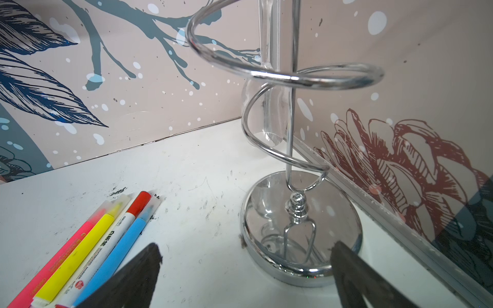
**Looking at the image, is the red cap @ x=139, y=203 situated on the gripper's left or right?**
left

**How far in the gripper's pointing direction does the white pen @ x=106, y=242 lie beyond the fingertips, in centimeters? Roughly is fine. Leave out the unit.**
8

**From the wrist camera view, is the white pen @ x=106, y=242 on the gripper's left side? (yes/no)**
yes

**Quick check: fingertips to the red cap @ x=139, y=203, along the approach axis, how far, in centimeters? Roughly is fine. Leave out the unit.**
14

